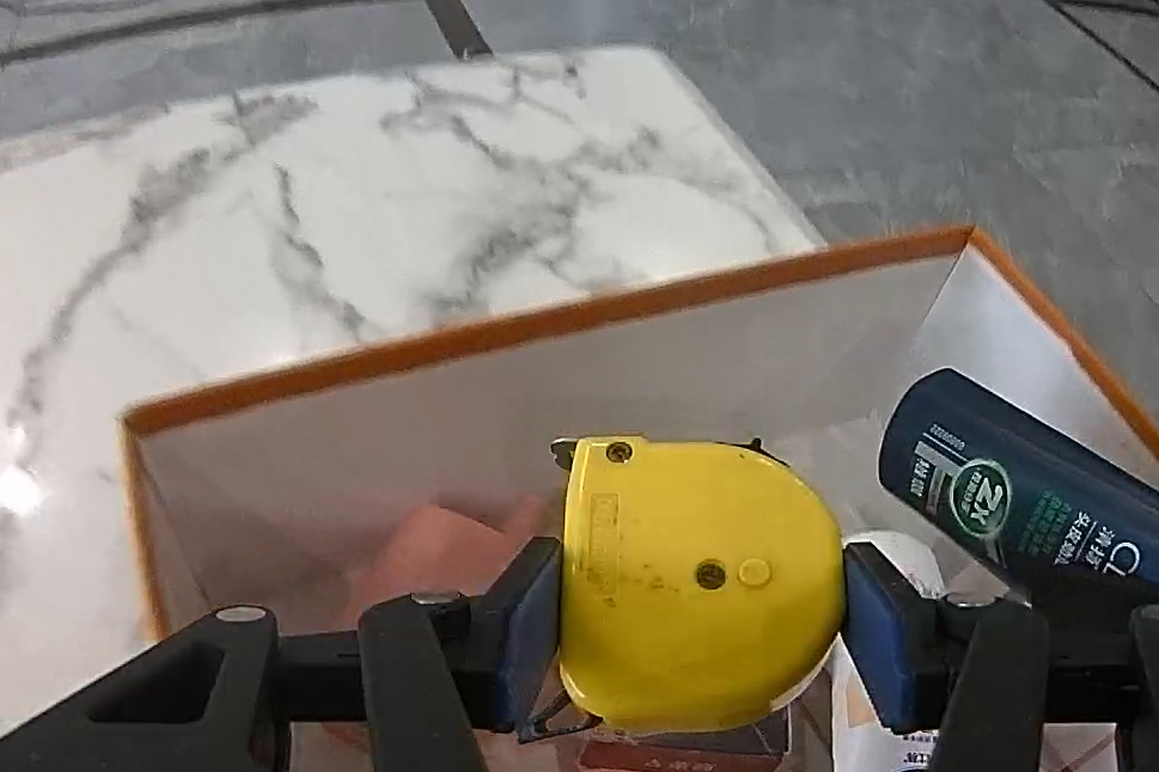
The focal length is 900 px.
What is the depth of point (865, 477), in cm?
36.7
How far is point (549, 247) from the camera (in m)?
0.421
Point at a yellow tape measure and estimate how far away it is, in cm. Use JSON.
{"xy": [703, 599], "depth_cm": 12.9}
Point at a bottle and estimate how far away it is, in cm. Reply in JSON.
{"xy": [1008, 486], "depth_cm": 20.5}
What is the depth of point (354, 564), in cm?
27.4
